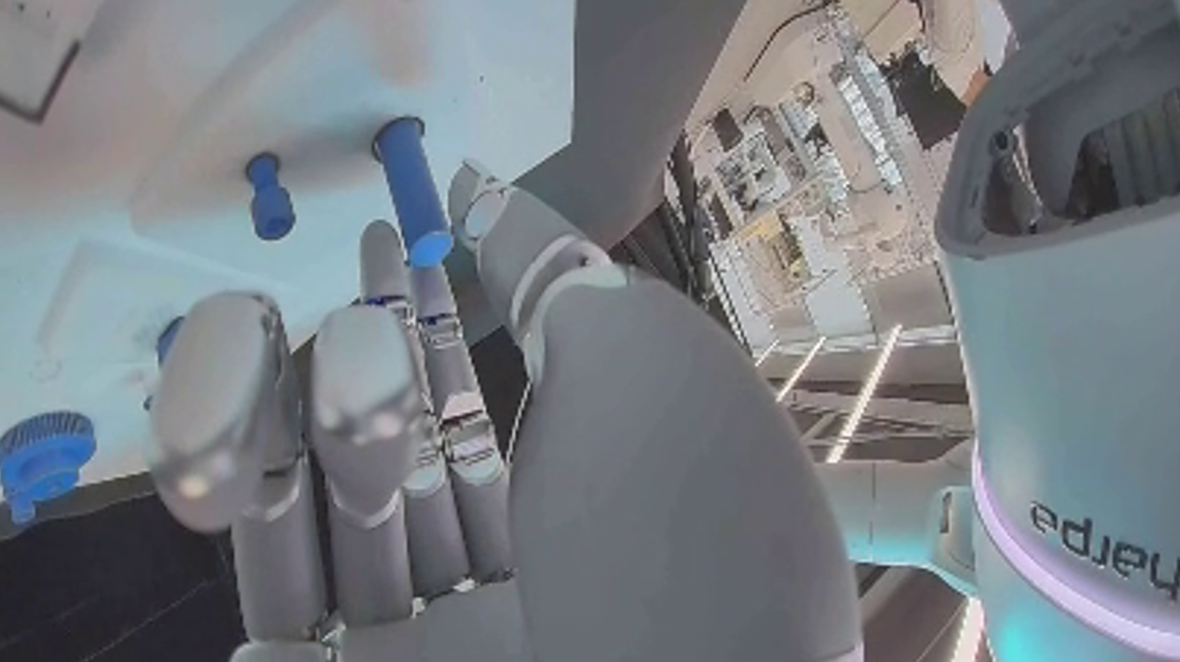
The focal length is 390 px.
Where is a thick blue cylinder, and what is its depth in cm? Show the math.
Position in the image: (426, 235)
Endpoints: (394, 120), (432, 265)
Apparent size = √((432 - 394)² + (265 - 120)²) = 150 px
Physical size ≈ 4.7 cm
Distance = focal length · physical size / apparent size = 390 · 4.7 / 150 = 12.2 cm
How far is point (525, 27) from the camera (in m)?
0.136
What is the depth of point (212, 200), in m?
0.101
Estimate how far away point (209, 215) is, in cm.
10.4
